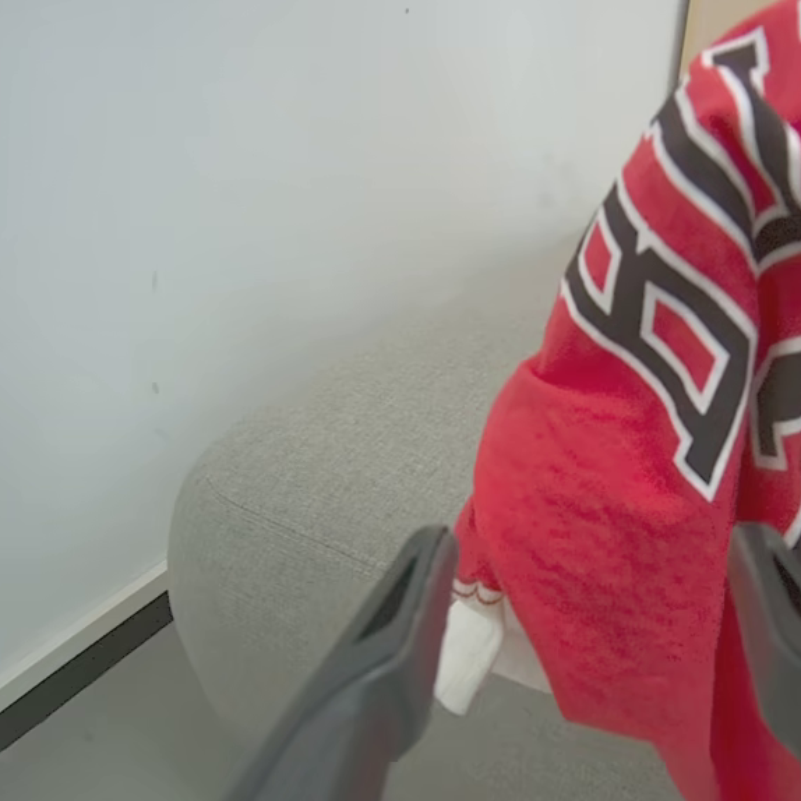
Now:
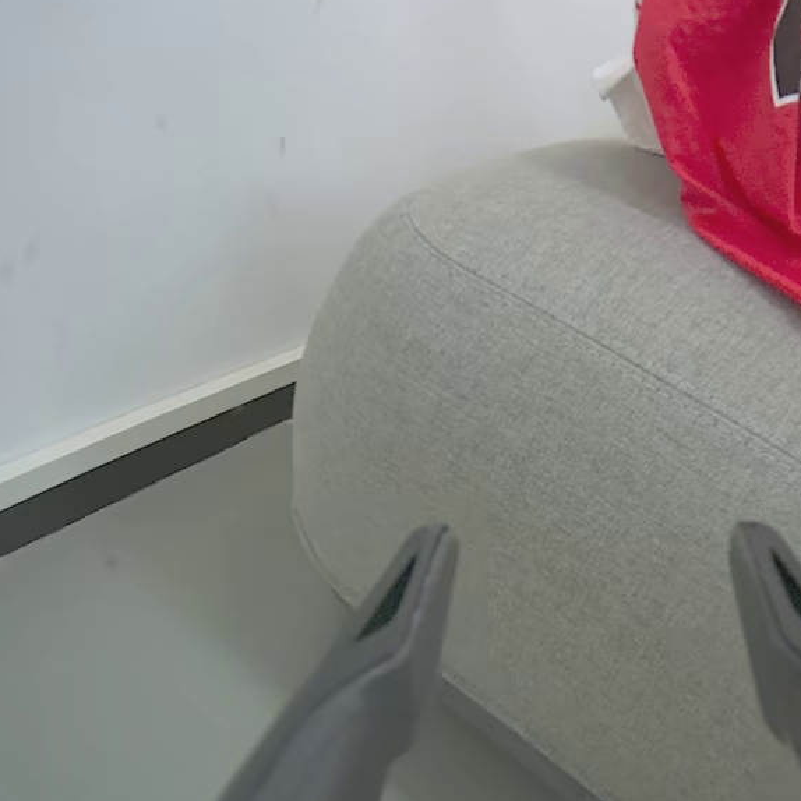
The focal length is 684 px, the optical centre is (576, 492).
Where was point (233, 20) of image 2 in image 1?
[88, 323]
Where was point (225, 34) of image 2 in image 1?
[85, 335]
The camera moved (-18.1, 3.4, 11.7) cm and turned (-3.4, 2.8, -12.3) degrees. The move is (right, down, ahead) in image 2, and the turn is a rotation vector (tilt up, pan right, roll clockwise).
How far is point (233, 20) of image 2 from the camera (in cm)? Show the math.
Match in image 1: (88, 323)
Lens distortion: too large to triangulate
Estimated depth ≈ 41.8 cm
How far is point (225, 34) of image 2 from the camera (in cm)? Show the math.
Match in image 1: (85, 335)
Lens distortion: too large to triangulate
Estimated depth ≈ 41.8 cm
